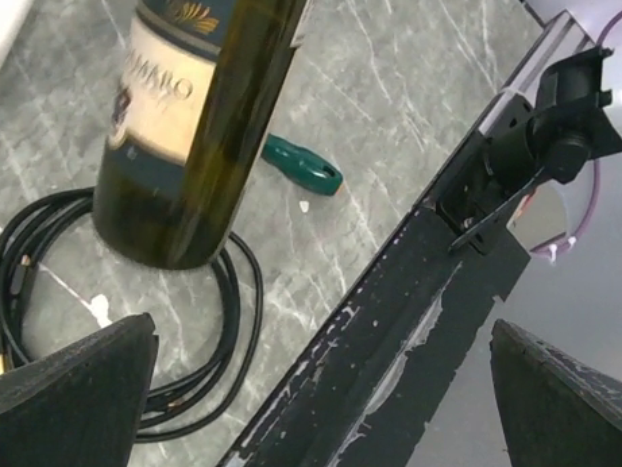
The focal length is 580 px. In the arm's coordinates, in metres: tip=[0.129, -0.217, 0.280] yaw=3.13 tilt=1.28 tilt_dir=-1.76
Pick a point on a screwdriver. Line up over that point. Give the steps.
Screwdriver: at (293, 158)
Going straight down, the gripper lands at: (129, 412)
Gap right in the picture ≈ 0.094 m
Gap up in the picture ≈ 0.196 m
Picture right, in the arm's axes = (cos(yaw), sin(yaw)) = (cos(3.13), sin(3.13)) = (-1.000, 0.012)
Picture up, in the arm's axes = (-sin(yaw), cos(yaw)) = (-0.012, -1.000)
Move = gap right × picture right + gap up × picture up = 0.094 × (-1.000, 0.012) + 0.196 × (-0.012, -1.000) = (-0.096, -0.195) m
Target = tip + move = (0.129, -0.217) + (-0.096, -0.195) = (0.033, -0.412) m
Distance to move = √((-0.096)² + (-0.195)²) = 0.217 m
Lined up before the move (within 0.02 m)? 0.217 ≥ 0.02, so no
